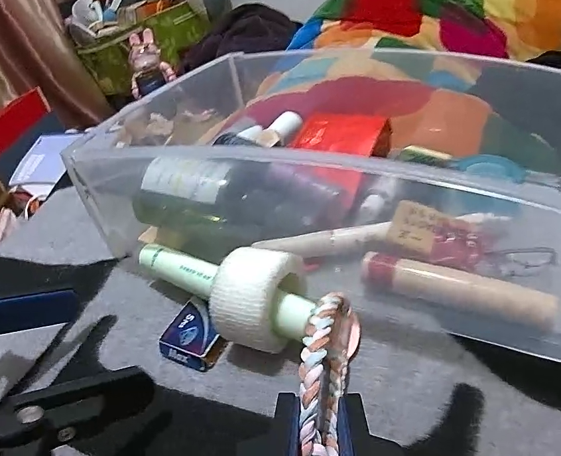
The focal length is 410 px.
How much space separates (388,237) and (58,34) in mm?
2068

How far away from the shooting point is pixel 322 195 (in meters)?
0.14

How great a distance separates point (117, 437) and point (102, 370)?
0.04 meters

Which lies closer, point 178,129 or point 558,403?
point 558,403

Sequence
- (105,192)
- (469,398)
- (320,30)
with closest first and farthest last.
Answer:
(469,398)
(105,192)
(320,30)

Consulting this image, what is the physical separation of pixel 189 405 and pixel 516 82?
0.808ft

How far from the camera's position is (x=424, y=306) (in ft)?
0.48

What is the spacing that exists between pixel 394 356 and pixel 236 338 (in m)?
0.06

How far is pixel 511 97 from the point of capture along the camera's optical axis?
21.5cm

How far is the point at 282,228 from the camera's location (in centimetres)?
15.8

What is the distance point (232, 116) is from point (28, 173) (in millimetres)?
752

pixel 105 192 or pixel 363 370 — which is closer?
pixel 363 370

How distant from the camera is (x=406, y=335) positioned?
15.4 cm

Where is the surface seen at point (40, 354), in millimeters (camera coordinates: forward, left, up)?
(189, 133, -62)

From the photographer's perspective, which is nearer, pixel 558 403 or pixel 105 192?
pixel 558 403

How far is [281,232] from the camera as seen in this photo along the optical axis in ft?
0.53

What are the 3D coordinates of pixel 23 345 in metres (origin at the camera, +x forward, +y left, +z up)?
(0.197, 0.151, -0.060)

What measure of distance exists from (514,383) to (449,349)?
0.03 m

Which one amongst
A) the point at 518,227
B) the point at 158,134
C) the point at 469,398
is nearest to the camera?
the point at 518,227

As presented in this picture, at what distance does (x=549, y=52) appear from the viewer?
1.825 feet

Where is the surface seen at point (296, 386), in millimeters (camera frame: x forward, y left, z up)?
(146, -6, -59)

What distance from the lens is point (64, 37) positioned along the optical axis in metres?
1.64

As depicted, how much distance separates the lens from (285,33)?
95.6 cm
